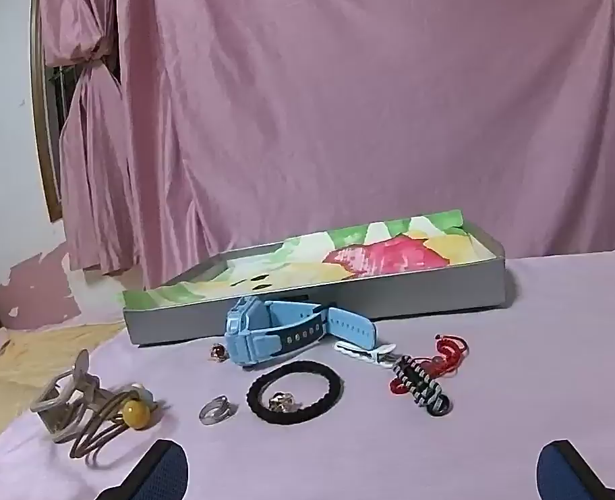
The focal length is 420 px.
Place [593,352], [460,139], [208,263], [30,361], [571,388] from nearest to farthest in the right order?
[571,388] → [593,352] → [208,263] → [460,139] → [30,361]

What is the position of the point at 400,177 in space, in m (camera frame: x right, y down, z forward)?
(0.250, -0.204, 1.118)

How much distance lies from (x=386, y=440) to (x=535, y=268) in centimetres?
27.7

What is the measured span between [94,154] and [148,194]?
1.701 ft

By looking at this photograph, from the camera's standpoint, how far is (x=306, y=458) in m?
0.174

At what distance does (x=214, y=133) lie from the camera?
1.182 meters

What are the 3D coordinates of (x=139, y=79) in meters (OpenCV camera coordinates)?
(-0.548, -0.567, 1.195)

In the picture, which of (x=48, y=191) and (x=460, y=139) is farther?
(x=48, y=191)

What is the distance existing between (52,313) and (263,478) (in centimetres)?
217.1

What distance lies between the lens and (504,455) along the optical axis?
144mm

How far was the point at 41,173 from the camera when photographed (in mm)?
1695

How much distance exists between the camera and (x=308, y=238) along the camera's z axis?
22.30 inches

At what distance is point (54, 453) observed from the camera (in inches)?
8.19

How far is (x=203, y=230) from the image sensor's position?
3.813 feet

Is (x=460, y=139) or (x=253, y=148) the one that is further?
(x=253, y=148)

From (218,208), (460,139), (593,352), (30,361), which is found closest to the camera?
(593,352)

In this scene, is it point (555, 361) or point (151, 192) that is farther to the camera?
point (151, 192)

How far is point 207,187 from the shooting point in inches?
46.51

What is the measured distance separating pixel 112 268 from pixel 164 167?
56.3 cm

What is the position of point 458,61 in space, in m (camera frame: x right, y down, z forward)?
(0.402, -0.550, 1.035)

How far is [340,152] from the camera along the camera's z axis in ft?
3.753

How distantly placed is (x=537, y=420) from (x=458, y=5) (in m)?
1.205

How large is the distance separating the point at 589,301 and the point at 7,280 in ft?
8.491
